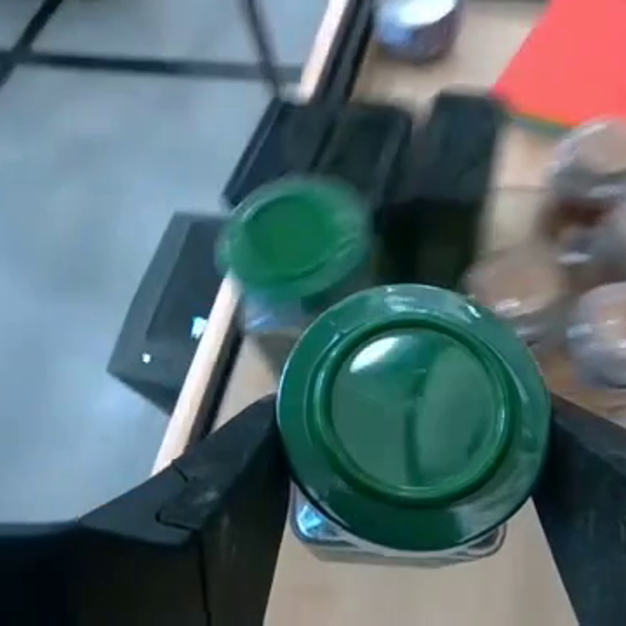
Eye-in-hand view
the green-lidded spice jar at <412, 418> distance to camera = 9 centimeters
the green-lidded spice jar at <412, 418> width, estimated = 4 centimeters
